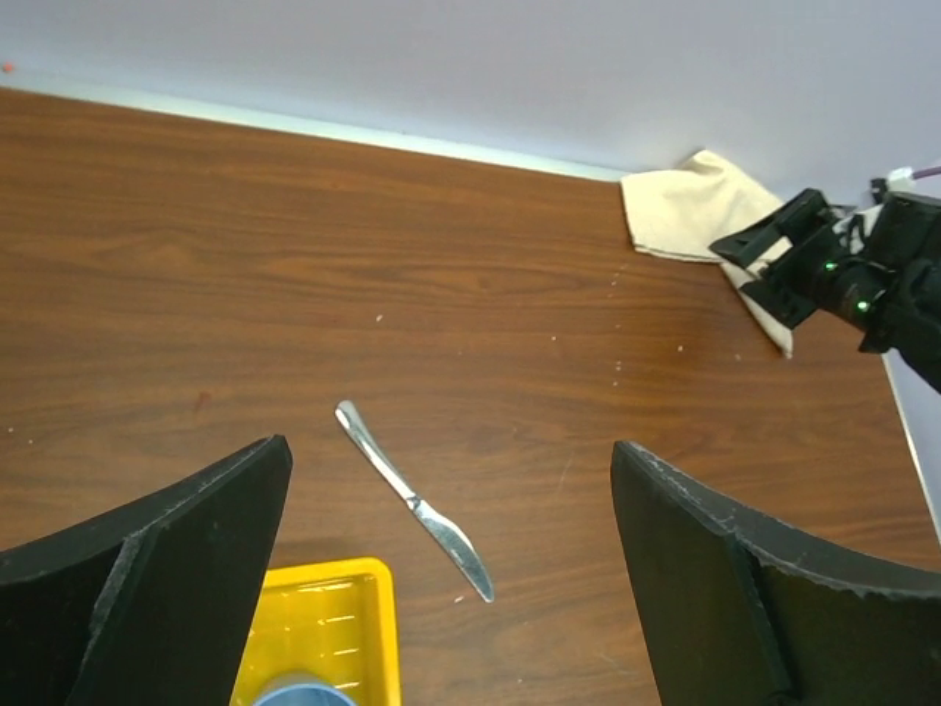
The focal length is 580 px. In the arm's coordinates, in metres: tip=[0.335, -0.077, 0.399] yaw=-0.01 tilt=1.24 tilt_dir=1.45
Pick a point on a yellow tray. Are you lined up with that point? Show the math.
Yellow tray: pixel (325, 617)
Spot straight below the gripper: (328, 544)
Offset right in the image ≈ 0.002 m
Offset up in the image ≈ -0.057 m
Image right, in the arm's axes = (cos(yaw), sin(yaw)) = (cos(-0.01), sin(-0.01)) = (1.000, -0.010)
Image up, in the arm's axes = (-sin(yaw), cos(yaw)) = (0.010, 1.000)
Move = offset right * image right + offset up * image up = 0.002 * (1.000, -0.010) + (-0.057) * (0.010, 1.000) = (0.001, -0.057) m
Target = tip + move = (0.335, -0.077) + (0.001, -0.057) = (0.336, -0.134) m
Length of the move = sqrt(0.001^2 + (-0.057)^2) = 0.057 m
Lined up (within 0.02 m)? 0.057 >= 0.02, so no
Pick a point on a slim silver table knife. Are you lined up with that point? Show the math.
Slim silver table knife: pixel (449, 536)
Spot straight below the gripper: (328, 544)
Offset right in the image ≈ 0.106 m
Offset up in the image ≈ 0.009 m
Image right, in the arm's axes = (cos(yaw), sin(yaw)) = (cos(-0.01), sin(-0.01)) = (1.000, -0.010)
Image up, in the arm's axes = (-sin(yaw), cos(yaw)) = (0.010, 1.000)
Move = offset right * image right + offset up * image up = 0.106 * (1.000, -0.010) + 0.009 * (0.010, 1.000) = (0.106, 0.008) m
Target = tip + move = (0.335, -0.077) + (0.106, 0.008) = (0.441, -0.069) m
Length of the move = sqrt(0.106^2 + 0.008^2) = 0.106 m
Lined up (within 0.02 m)? 0.106 >= 0.02, so no
